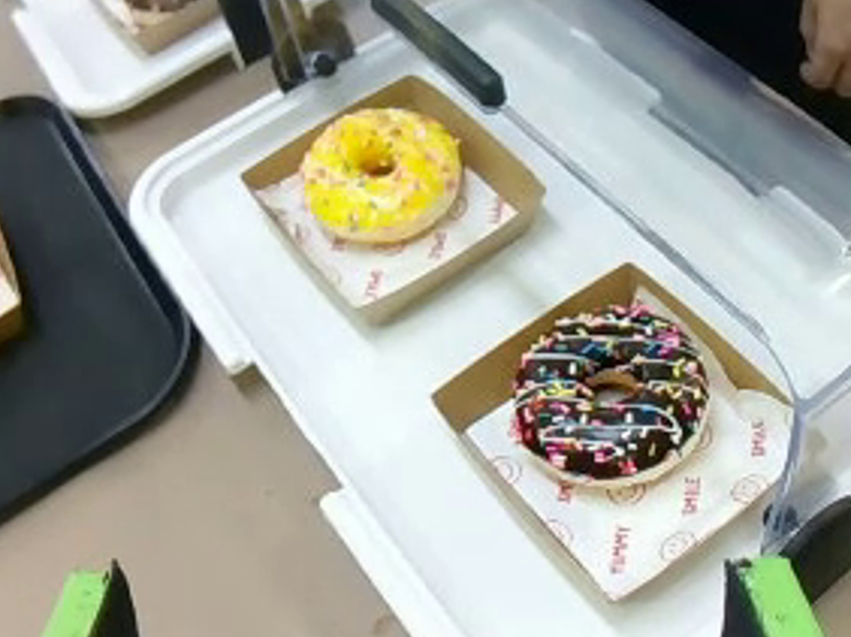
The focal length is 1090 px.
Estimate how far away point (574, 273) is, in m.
0.597
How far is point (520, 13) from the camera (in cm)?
52.2
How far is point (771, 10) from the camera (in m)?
0.810
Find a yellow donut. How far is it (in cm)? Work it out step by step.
Position in the image: (381, 173)
Edges: (300, 176), (460, 176)
Apparent size = 460 − 300 = 160 px
Real size ≈ 9.4 cm
Depth = focal length × real size ÷ apparent size = 1090 × 9.4 ÷ 160 = 64.0 cm
